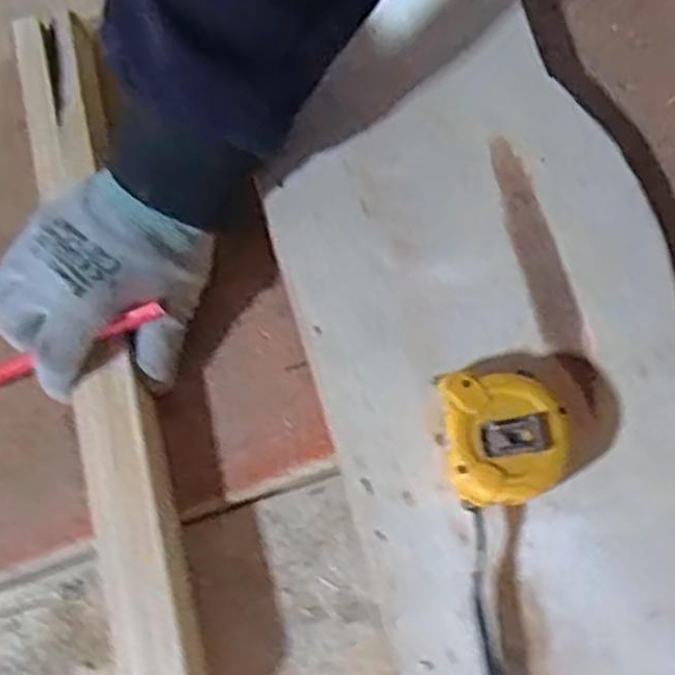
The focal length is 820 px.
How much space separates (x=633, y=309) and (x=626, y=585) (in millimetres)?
160

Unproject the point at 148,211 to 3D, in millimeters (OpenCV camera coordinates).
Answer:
(-95, -63, 453)

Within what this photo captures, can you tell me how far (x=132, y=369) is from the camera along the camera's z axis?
1.545 ft

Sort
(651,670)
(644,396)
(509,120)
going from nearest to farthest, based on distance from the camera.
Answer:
(651,670), (644,396), (509,120)

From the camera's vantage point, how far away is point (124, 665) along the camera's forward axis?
0.42m

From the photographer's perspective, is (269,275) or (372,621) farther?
(269,275)

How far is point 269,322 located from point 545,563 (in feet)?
0.71

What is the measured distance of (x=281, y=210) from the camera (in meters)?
0.47

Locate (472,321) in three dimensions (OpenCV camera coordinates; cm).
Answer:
(7.6, -0.8, 45.0)

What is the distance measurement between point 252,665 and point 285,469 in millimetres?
113

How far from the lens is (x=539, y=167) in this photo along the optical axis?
48.3cm

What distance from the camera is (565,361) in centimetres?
44.7

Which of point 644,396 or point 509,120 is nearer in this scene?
point 644,396

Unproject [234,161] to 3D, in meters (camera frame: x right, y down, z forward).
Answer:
(-0.052, -0.092, 0.462)

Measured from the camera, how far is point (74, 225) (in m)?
0.46

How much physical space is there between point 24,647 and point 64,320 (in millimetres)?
190

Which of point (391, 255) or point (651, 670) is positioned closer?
point (651, 670)

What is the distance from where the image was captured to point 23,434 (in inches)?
19.51

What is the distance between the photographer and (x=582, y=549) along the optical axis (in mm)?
409

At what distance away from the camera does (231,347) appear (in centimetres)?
50.3

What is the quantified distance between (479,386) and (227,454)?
0.16 m

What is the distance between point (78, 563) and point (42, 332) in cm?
13.5

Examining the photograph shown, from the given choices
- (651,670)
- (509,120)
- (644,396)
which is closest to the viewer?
(651,670)
